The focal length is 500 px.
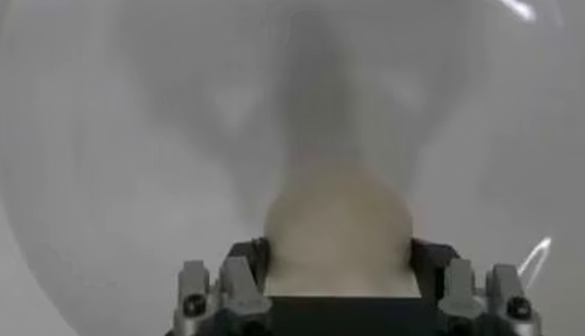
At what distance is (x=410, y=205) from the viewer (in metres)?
0.282

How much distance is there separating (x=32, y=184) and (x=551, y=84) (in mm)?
286

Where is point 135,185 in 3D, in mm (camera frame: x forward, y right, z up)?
(262, -81, -9)

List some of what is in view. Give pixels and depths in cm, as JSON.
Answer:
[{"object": "baozi", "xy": [337, 224], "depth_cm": 22.9}, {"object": "plate", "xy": [133, 126], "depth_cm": 25.9}]

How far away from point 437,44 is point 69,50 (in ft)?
0.637

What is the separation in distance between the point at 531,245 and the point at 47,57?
28.4 centimetres

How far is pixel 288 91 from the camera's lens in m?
0.269

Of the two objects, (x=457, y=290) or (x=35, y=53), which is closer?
(x=457, y=290)

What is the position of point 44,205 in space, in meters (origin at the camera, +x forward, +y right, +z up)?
(0.253, -0.123, -0.018)

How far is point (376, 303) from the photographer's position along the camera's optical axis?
164 mm

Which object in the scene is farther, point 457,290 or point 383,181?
point 383,181

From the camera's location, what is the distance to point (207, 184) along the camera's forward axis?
26.9 cm

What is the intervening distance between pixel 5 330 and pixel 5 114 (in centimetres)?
11.3

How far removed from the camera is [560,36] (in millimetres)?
273

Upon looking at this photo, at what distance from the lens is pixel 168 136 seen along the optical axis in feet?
0.864

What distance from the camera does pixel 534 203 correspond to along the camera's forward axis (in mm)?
289

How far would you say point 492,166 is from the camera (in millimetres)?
284

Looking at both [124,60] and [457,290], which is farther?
[124,60]
